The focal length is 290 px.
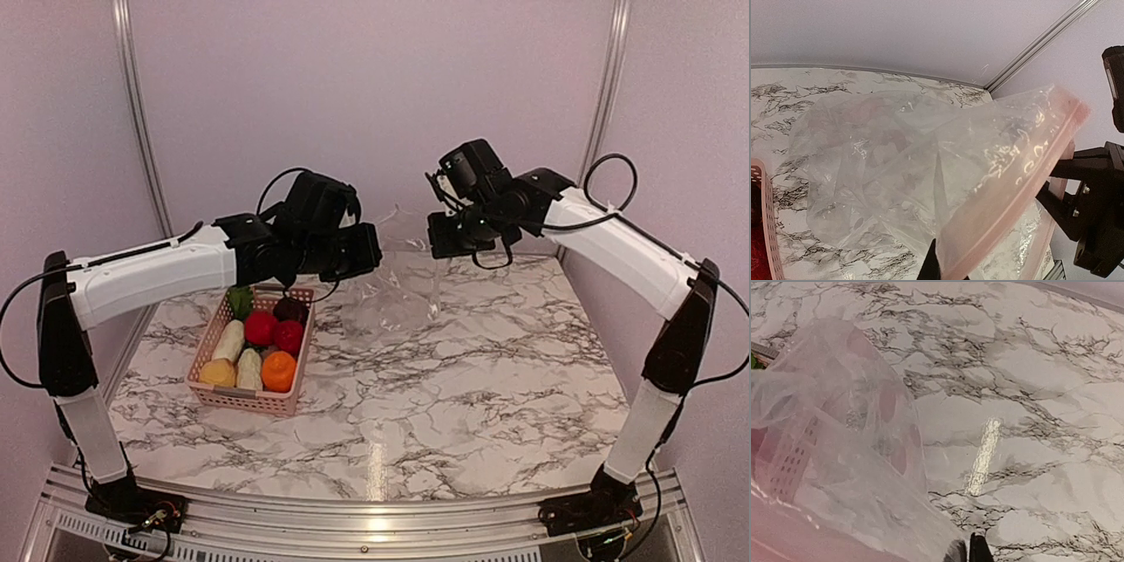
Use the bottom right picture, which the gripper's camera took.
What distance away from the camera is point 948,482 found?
14.20 inches

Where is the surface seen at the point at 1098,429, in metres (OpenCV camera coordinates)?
(0.217, 0.013, 0.352)

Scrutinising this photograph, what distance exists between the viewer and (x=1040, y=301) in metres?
0.42

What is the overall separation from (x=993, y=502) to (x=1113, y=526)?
166 millimetres

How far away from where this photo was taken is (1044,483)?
1.130 feet

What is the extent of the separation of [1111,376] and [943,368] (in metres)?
0.25

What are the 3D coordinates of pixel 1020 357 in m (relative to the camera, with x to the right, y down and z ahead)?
(0.117, -0.090, 0.394)

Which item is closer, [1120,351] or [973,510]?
[973,510]

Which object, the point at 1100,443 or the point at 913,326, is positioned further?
the point at 913,326

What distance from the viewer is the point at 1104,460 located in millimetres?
341

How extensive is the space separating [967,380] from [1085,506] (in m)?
0.23

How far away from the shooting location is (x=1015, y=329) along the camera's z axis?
1.333 feet

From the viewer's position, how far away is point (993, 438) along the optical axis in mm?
368

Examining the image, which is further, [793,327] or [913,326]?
[793,327]

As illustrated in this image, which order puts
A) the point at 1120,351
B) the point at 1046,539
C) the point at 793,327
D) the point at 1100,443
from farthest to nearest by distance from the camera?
the point at 793,327
the point at 1120,351
the point at 1100,443
the point at 1046,539

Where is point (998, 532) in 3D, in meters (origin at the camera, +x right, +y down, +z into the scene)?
(0.073, 0.137, 0.336)

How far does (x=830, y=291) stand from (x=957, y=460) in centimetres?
37.9

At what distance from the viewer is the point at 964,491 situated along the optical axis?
0.35 m

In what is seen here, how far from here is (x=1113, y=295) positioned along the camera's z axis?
39.3cm

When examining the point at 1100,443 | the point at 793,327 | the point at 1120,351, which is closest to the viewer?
the point at 1100,443

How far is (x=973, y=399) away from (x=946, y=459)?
8.7cm

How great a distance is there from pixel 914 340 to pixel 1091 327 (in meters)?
0.28

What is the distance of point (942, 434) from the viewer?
37.8cm
